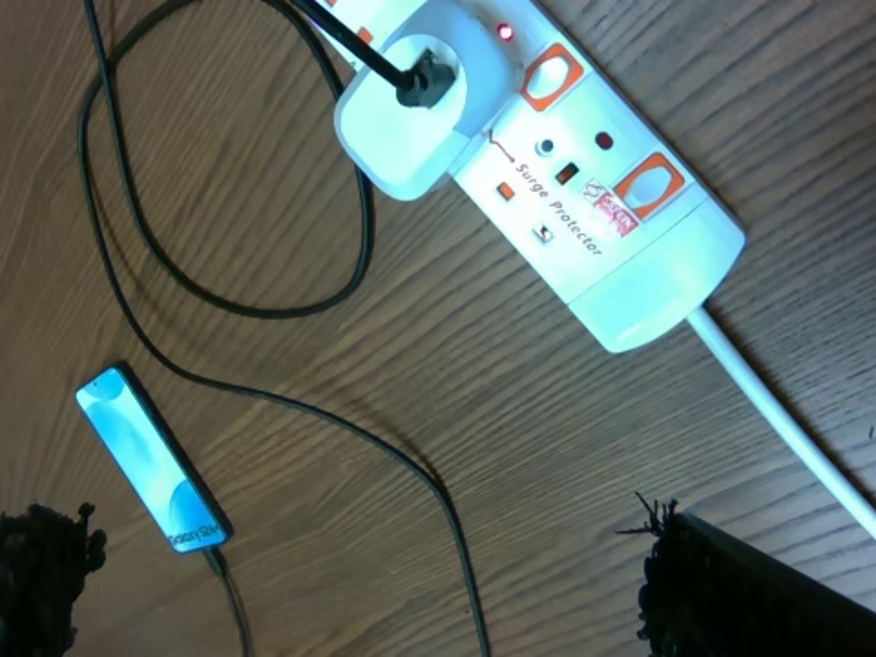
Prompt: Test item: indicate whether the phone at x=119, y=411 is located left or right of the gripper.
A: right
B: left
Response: B: left

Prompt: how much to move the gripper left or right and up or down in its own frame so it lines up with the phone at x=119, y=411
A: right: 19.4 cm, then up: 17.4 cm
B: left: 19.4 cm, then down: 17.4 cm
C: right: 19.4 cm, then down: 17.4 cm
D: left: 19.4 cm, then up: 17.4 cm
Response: B: left: 19.4 cm, then down: 17.4 cm

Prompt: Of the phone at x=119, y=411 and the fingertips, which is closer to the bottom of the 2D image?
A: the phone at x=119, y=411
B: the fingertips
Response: B: the fingertips

